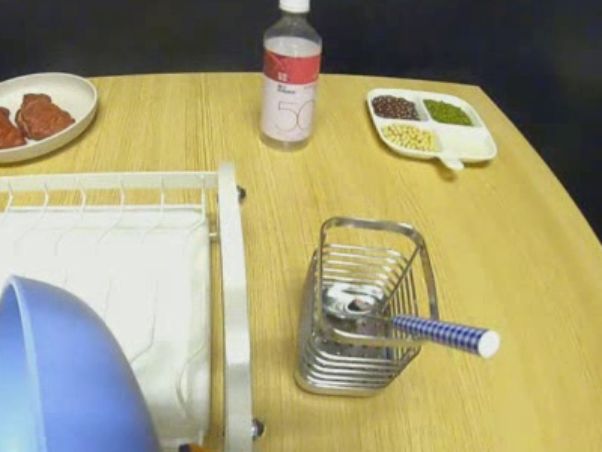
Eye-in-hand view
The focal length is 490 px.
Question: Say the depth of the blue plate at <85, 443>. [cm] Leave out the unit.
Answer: 8.3

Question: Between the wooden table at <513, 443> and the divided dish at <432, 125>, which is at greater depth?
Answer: divided dish

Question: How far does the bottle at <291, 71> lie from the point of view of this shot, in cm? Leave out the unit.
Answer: 45.3

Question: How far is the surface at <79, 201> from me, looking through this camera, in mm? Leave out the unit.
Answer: 422

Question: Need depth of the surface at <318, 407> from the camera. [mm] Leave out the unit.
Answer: 316

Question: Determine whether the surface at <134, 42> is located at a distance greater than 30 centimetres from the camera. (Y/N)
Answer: Y

